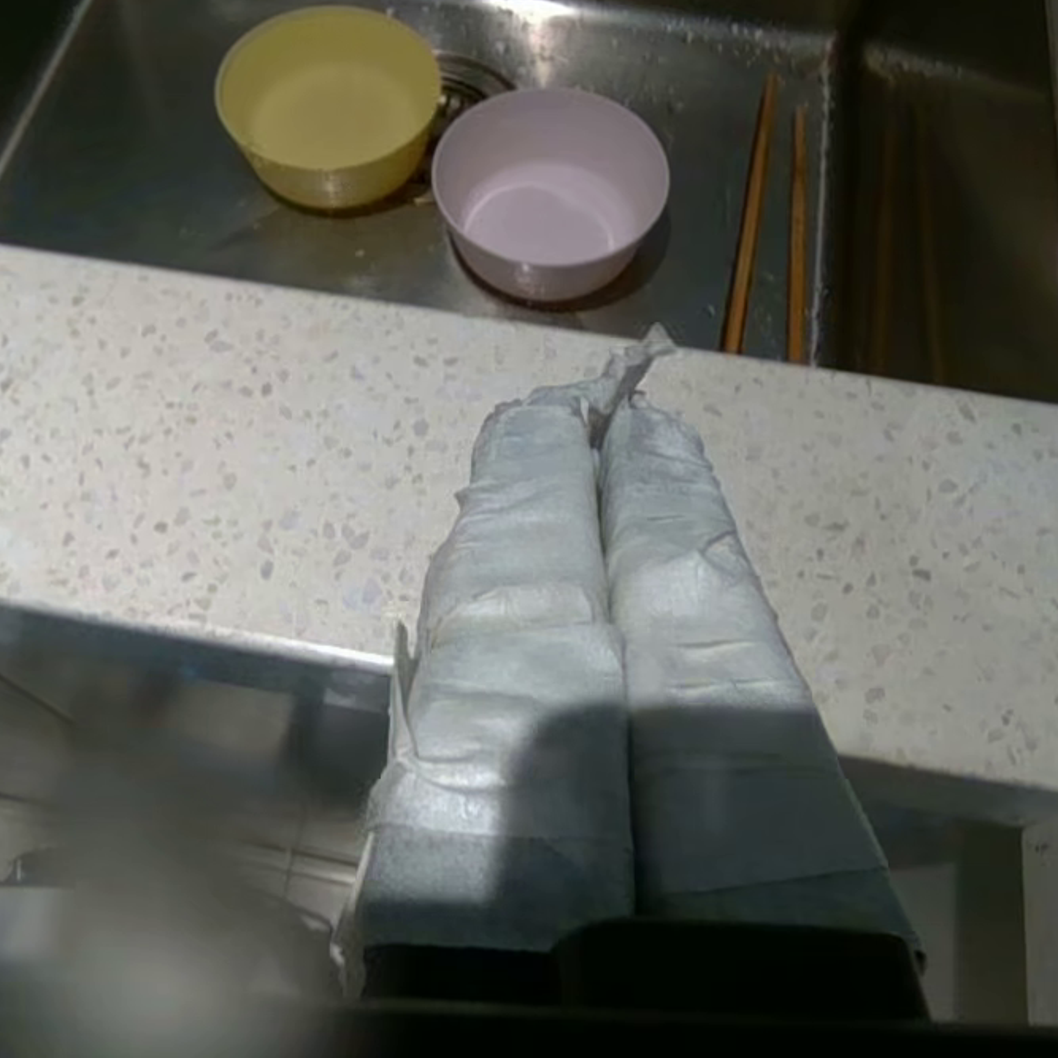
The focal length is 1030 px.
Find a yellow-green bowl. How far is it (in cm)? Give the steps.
Position in the image: (329, 103)
Edge pixels: (277, 14), (398, 189)
Span in the image = √((398 − 277)² + (189 − 14)²) = 213 px
Physical span ≈ 12.2 cm
Depth = focal length × physical span / span in the image = 1030 × 12.2 / 213 = 59.0 cm
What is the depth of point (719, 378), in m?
0.27
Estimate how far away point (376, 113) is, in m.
0.57
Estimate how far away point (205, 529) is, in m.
0.25
